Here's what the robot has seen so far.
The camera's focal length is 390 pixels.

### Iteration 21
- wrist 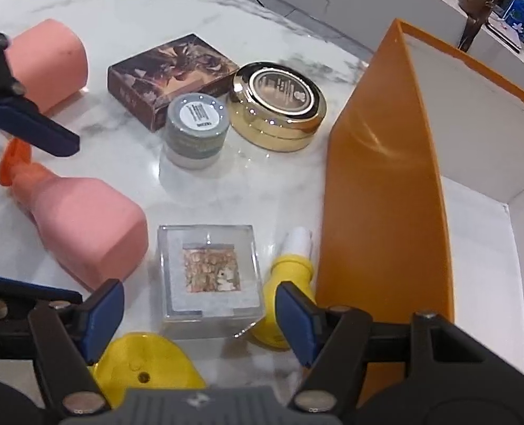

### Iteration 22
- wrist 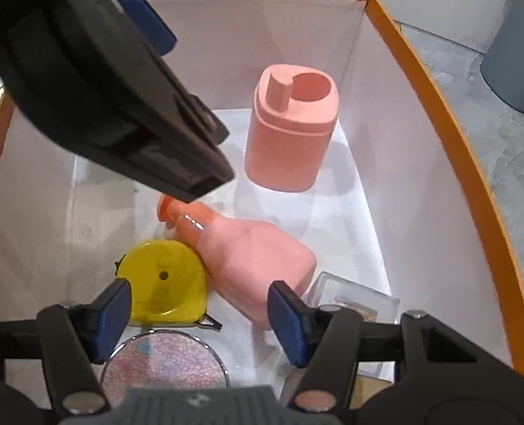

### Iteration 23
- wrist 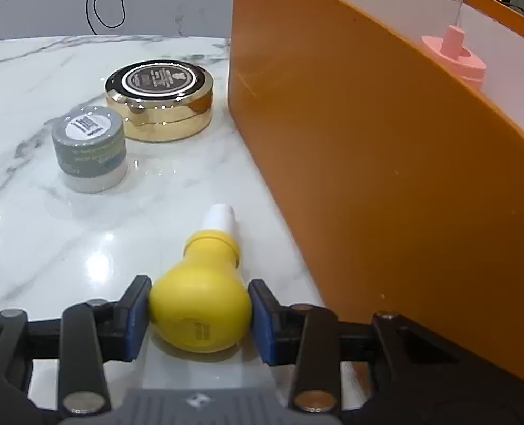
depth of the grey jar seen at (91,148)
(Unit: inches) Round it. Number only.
7
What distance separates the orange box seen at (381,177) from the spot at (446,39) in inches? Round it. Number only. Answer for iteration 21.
46
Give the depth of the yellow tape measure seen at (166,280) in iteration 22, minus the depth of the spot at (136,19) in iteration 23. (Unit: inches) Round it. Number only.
-38
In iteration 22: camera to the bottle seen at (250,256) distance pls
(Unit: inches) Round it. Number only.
8
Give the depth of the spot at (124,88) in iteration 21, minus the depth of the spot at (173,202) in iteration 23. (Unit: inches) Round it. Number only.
2
